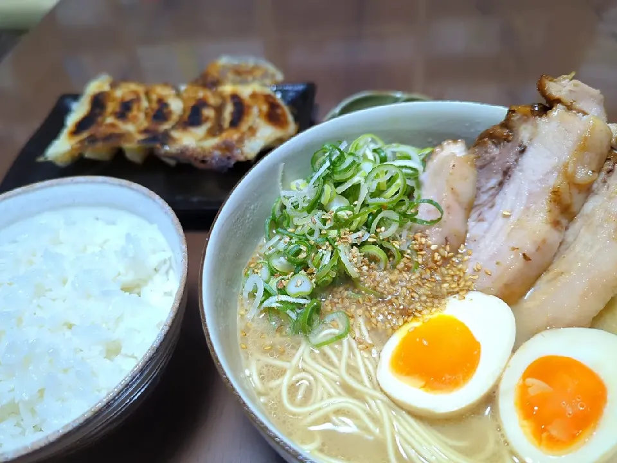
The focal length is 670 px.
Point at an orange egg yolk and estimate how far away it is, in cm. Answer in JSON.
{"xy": [560, 403], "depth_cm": 21.9}
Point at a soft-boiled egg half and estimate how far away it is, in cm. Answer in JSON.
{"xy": [448, 356], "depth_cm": 23.5}
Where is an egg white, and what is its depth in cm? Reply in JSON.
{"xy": [490, 363], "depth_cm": 23.2}
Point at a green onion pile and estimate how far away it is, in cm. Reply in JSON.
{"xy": [335, 231], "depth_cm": 26.6}
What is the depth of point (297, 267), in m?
0.263
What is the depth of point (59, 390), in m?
0.242
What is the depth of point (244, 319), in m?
0.264
